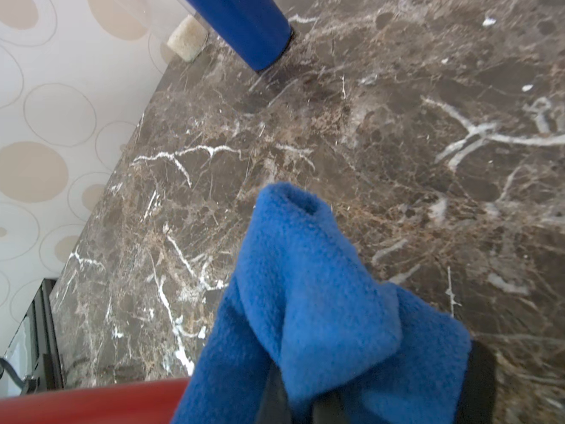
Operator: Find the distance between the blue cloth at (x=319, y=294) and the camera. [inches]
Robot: roughly 2.9 in
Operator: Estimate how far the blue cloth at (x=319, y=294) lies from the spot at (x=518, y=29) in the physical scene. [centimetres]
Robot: roughly 19.8 cm
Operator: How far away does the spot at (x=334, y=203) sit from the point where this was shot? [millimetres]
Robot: roughly 204 mm
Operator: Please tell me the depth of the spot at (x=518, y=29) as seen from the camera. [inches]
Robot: roughly 6.3 in
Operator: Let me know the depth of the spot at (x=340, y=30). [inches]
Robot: roughly 10.5 in
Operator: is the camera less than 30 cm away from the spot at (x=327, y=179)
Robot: yep
